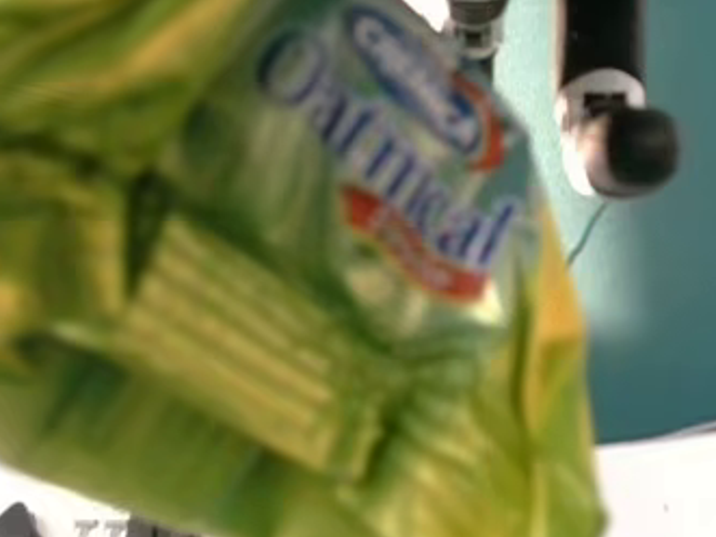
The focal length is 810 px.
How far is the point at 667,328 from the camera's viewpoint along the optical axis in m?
0.590

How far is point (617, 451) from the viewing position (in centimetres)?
55.2

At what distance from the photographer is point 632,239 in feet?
1.981

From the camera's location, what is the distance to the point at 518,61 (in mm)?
632
